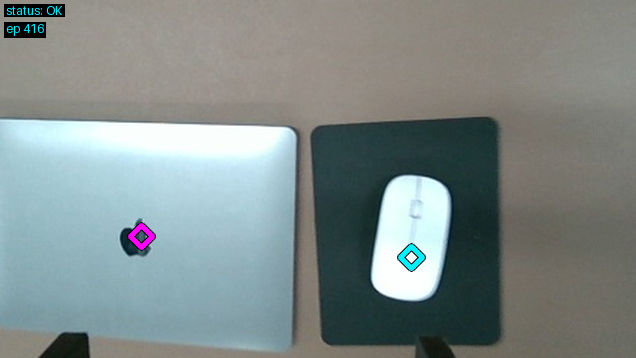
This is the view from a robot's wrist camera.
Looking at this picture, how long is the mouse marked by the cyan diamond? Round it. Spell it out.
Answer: Eleven centimetres
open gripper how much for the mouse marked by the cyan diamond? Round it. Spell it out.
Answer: Six centimetres
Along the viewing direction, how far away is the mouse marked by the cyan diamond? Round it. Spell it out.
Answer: Forty-eight centimetres
